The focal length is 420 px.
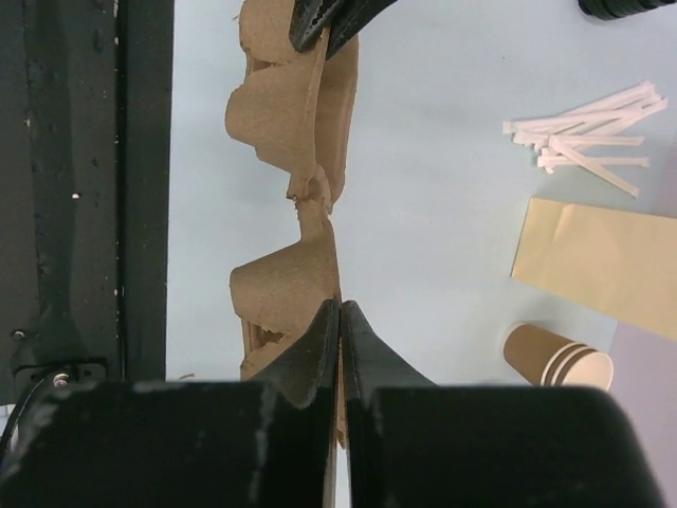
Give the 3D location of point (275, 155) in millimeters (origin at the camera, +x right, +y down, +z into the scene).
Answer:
(-29, -43, 176)

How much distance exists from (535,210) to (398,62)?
26.0 cm

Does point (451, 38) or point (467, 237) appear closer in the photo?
point (451, 38)

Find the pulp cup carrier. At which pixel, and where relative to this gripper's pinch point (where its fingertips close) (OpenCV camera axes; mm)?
(280,106), offset (-24, -77, 16)

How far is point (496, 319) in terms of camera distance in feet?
1.894

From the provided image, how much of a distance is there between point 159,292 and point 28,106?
18.3 cm

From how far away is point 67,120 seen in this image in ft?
1.075

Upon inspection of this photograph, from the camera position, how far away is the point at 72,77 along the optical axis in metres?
0.321

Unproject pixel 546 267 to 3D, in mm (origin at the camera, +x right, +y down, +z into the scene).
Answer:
(253, 13, 512)

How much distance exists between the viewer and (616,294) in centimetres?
43.1

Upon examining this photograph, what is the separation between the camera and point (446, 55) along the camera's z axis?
1.445 ft

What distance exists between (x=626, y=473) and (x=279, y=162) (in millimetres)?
166

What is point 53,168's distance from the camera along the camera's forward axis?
333 mm

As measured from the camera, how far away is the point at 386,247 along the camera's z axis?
477mm

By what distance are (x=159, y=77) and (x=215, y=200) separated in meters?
0.113

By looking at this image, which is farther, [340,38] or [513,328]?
[513,328]

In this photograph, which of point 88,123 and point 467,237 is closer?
point 88,123

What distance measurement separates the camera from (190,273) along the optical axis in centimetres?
40.1
